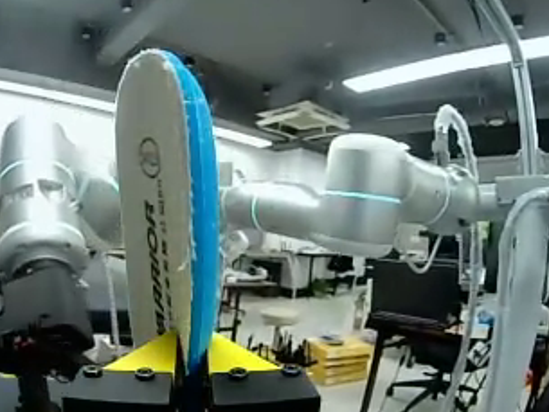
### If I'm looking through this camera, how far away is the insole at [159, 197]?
0.10 metres

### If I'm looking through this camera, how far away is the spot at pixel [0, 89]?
3.64 metres

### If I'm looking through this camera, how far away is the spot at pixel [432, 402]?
2.21 metres

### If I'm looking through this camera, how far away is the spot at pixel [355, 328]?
4.03 metres

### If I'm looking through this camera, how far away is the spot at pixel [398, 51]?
4.28 metres

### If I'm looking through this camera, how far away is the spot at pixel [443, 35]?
3.73 metres

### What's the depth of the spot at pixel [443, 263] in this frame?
1.38 metres

